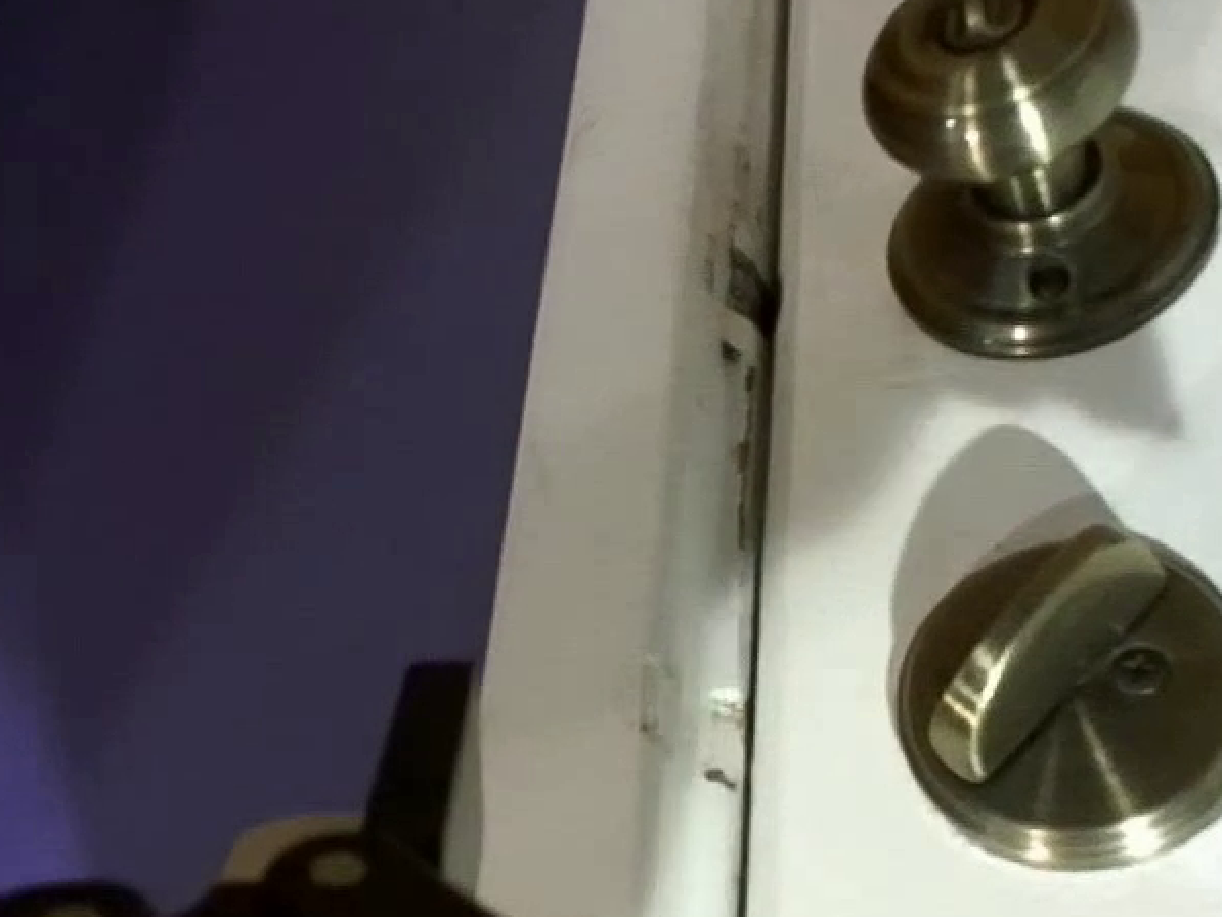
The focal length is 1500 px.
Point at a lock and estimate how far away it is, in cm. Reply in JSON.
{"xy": [1079, 678], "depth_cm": 26.3}
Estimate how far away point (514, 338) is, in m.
0.386
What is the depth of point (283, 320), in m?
0.429
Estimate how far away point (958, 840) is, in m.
0.268
